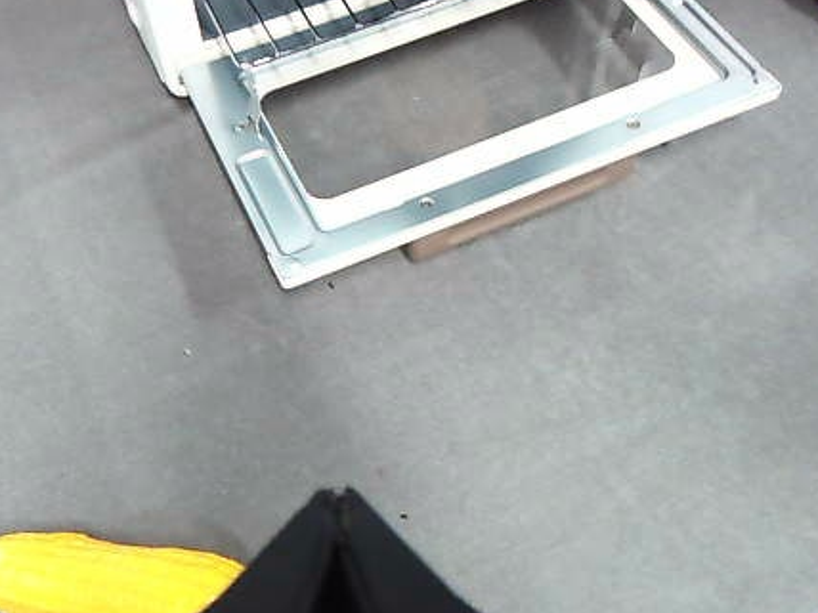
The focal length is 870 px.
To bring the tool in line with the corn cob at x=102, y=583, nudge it left.
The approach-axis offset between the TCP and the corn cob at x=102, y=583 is 203 millimetres.
